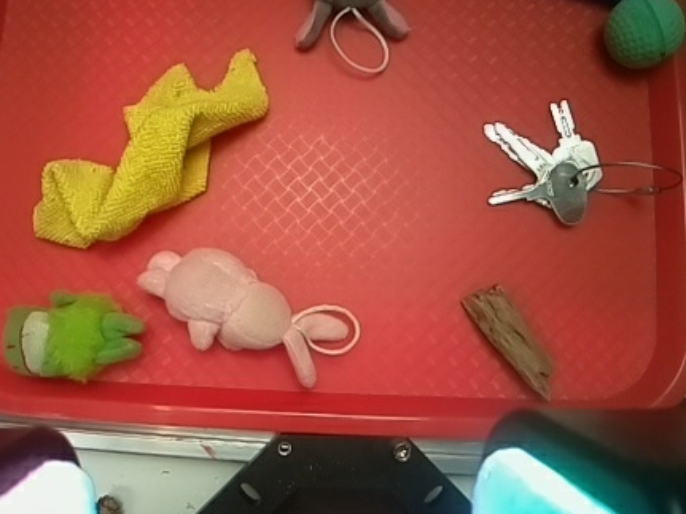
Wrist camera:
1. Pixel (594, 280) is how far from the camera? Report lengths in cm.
Roughly 30.3 centimetres
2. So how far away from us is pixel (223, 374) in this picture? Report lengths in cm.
Roughly 27.8 centimetres
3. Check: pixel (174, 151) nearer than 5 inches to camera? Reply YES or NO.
NO
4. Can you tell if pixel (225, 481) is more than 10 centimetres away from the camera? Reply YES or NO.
YES
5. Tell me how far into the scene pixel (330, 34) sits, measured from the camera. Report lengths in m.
Roughly 0.301 metres
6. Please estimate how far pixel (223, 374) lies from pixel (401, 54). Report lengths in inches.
Roughly 8.1 inches
